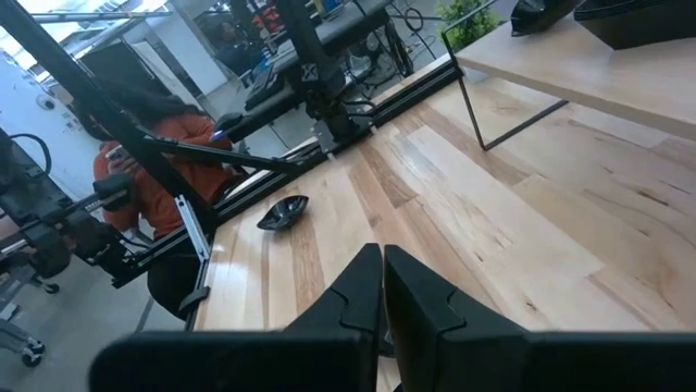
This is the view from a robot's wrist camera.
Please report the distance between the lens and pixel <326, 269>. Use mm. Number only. 489
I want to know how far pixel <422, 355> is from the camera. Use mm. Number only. 70
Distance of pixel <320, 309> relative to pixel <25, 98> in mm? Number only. 4357
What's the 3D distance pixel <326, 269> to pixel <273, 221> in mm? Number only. 185
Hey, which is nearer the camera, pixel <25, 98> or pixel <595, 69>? pixel <595, 69>
